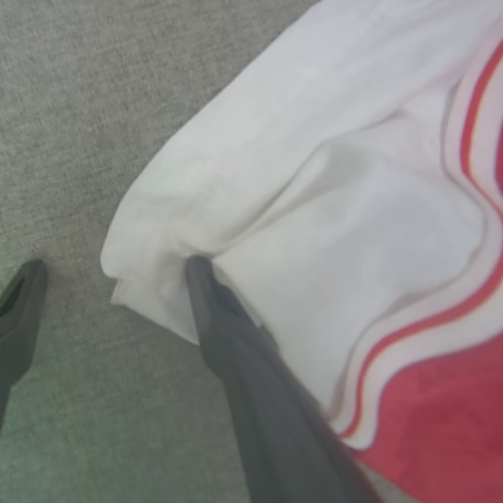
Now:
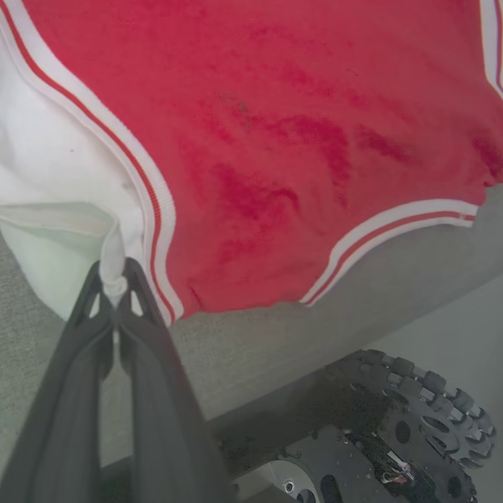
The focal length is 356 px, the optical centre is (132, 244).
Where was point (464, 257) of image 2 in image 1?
out of view
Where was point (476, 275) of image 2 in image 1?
out of view
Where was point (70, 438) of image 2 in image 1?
on the gripper
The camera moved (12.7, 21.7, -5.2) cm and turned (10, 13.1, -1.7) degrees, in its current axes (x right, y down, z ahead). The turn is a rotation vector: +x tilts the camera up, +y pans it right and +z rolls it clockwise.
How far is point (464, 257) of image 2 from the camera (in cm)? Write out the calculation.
In image 1: out of view, so can't triangulate
Depth by eye ≈ 22.0 cm
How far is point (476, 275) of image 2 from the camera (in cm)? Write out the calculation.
In image 1: out of view, so can't triangulate
Depth by eye ≈ 22.4 cm
